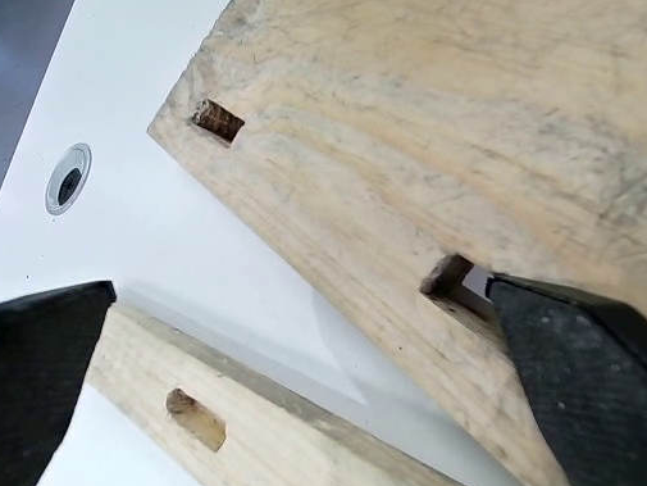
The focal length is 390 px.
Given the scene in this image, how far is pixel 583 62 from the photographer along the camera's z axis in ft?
0.350

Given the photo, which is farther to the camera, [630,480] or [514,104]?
[514,104]

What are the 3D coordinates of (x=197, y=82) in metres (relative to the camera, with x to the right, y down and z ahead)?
(-0.052, -0.066, 0.170)

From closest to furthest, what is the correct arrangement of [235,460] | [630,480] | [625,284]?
[630,480] → [625,284] → [235,460]

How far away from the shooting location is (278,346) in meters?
0.137

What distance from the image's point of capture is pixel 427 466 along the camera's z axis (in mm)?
95

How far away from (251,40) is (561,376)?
0.558ft

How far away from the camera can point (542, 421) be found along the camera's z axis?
69 mm

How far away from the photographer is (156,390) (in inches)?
5.69

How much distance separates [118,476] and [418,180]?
0.162m

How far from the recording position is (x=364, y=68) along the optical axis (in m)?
0.124

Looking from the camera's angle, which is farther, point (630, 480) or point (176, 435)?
point (176, 435)

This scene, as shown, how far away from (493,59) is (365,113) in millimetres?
36

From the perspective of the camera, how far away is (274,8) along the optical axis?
0.568 feet

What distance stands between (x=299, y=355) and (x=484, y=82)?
98 mm

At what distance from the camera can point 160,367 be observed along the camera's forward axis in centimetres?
14.8

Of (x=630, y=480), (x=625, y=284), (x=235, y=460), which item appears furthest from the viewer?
(x=235, y=460)

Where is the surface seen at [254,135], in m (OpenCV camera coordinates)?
(-0.024, -0.037, 0.139)

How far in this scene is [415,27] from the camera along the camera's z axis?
126mm

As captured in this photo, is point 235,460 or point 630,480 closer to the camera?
point 630,480

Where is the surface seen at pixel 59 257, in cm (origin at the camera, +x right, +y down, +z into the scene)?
(-16.5, 0.9, 24.7)

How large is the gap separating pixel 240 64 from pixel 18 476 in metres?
0.160

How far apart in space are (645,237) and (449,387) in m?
0.056
